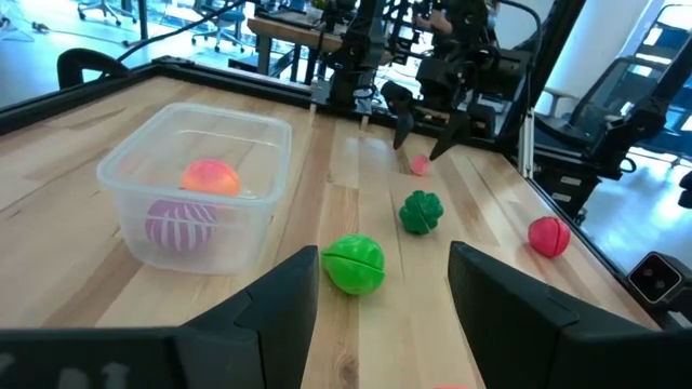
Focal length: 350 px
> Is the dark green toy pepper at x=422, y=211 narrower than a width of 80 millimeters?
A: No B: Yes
B
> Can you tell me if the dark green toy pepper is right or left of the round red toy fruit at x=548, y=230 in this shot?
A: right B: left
B
